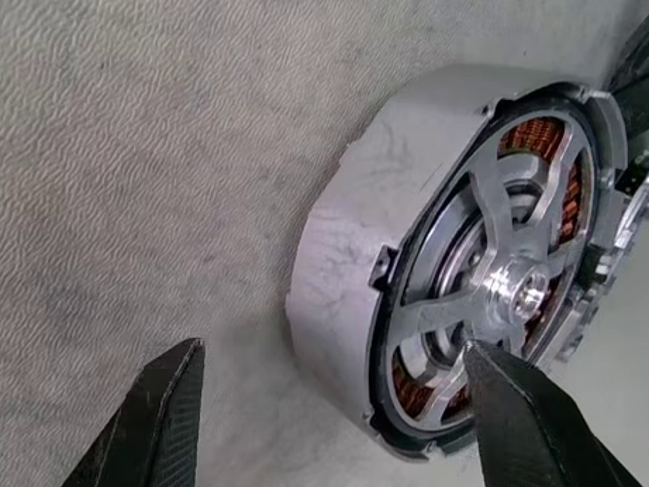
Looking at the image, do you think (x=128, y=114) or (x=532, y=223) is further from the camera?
(x=532, y=223)

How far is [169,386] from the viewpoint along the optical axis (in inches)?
3.20

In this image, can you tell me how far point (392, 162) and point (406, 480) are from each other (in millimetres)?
149

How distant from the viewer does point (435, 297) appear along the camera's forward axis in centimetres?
13.4

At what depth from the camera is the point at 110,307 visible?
105 mm

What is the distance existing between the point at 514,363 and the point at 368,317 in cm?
3.0

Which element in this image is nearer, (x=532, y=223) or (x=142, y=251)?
(x=142, y=251)

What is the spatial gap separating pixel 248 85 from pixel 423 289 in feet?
0.196

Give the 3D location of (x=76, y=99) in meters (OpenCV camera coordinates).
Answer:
(-0.041, -0.024, 0.090)

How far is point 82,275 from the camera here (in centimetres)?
9.9

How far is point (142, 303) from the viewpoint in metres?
0.110

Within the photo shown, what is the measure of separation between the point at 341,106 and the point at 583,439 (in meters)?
0.085

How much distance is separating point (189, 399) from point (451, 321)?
75 millimetres

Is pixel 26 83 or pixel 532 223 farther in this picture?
pixel 532 223

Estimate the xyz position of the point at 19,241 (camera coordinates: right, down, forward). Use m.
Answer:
(-0.052, 0.000, 0.090)

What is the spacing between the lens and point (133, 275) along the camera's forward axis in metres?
0.107

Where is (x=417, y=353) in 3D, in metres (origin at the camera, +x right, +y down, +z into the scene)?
(0.023, 0.027, 0.137)

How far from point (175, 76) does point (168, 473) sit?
0.068m

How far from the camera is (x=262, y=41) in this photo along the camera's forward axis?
11.1 cm

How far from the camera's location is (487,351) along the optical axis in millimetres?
102

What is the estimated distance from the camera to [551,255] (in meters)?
0.168
